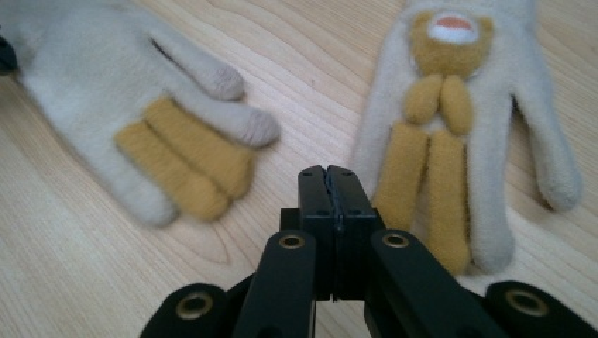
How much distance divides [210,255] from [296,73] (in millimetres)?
112

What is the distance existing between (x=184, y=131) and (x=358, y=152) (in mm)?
88

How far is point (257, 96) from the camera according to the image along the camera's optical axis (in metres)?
0.176

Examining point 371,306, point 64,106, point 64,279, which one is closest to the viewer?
point 371,306

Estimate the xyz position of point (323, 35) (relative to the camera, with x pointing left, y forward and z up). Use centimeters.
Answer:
(-1.6, 19.6, 8.5)

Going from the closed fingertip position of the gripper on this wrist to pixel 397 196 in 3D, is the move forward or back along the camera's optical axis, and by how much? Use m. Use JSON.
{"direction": "forward", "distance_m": 0.026}

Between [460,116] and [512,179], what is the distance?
4.3 centimetres

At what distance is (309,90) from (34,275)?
0.160 m

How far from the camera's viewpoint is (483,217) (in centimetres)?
13.3

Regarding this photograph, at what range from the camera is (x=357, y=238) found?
77 mm

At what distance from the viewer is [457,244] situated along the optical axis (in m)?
0.130

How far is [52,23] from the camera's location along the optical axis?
169 millimetres

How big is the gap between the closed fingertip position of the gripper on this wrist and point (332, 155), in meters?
0.050

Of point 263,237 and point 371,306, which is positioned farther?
point 263,237

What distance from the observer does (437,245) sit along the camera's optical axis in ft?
0.425

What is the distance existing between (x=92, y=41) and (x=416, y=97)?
171 mm

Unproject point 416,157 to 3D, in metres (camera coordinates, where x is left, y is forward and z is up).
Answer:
(-0.056, 0.146, 0.006)

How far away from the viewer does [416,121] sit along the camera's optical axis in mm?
151

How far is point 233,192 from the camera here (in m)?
0.145

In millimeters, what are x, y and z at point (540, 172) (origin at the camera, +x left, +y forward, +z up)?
(-114, 143, -2)

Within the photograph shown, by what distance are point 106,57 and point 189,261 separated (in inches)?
4.53

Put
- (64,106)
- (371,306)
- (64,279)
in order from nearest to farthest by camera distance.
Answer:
(371,306)
(64,279)
(64,106)

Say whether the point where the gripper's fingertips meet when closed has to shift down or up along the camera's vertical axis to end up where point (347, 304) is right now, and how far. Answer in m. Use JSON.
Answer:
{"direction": "down", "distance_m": 0.052}

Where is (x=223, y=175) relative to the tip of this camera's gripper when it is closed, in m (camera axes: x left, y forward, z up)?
(0.044, 0.033, 0.003)

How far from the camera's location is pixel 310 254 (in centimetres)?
6.6

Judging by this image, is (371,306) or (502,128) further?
(502,128)
